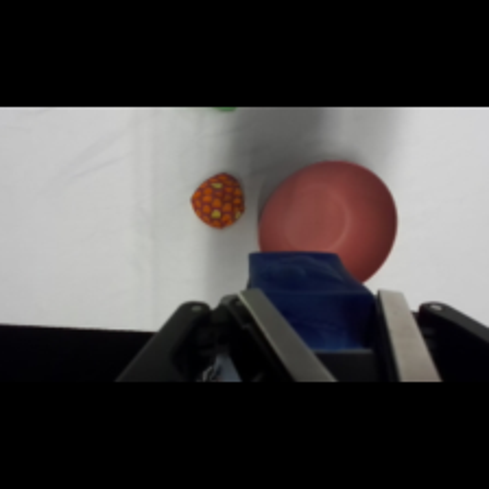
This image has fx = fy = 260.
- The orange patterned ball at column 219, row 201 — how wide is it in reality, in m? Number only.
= 0.068
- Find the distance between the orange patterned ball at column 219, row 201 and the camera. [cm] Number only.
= 33.0
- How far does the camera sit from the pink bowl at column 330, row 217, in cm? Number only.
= 38.8
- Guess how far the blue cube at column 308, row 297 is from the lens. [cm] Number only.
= 11.8
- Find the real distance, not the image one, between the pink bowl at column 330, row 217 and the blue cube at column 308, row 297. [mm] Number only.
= 295
